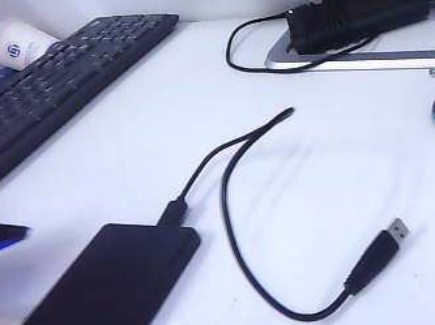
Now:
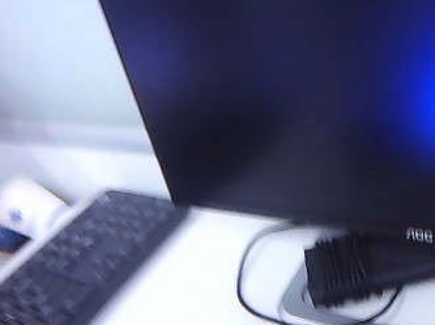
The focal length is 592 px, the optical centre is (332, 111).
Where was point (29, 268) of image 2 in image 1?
[27, 71]
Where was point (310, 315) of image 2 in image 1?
[294, 59]
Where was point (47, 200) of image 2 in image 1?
[41, 37]
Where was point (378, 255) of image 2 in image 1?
[353, 6]
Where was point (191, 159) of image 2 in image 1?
out of view
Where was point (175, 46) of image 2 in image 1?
out of view
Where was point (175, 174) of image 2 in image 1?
out of view
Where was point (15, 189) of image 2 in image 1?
[9, 27]
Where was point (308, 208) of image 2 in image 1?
out of view
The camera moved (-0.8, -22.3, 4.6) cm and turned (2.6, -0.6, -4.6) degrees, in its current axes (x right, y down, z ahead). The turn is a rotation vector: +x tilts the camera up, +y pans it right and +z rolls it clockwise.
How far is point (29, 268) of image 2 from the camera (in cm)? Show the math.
Match in image 1: (27, 71)
Lens distortion: small
With the camera's turn undone = (27, 71) rotated by (-2.6, 0.6, 4.6) degrees = (39, 74)
Disparity in y = 74 - 268 = -194 px
Pixels from centre = 74 - 111 = -37 px
Depth = (focal length * move down - pixels from centre * move ahead) / disparity = (592 * (-22.3) - (-37) * 4.6) / (-194) = (-13201.6 - (-170.2)) / (-194) = -13031.4 / (-194) = 67.2 cm
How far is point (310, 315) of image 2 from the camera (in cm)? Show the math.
Match in image 1: (294, 59)
Lens distortion: small
With the camera's turn undone = (294, 59) rotated by (-2.6, 0.6, 4.6) degrees = (304, 83)
Disparity in y = 83 - 315 = -232 px
Pixels from centre = 83 - 111 = -28 px
Depth = (focal length * move down - pixels from centre * move ahead) / disparity = (592 * (-22.3) - (-28) * 4.6) / (-232) = (-13201.6 - (-128.8)) / (-232) = -13072.8 / (-232) = 56.3 cm
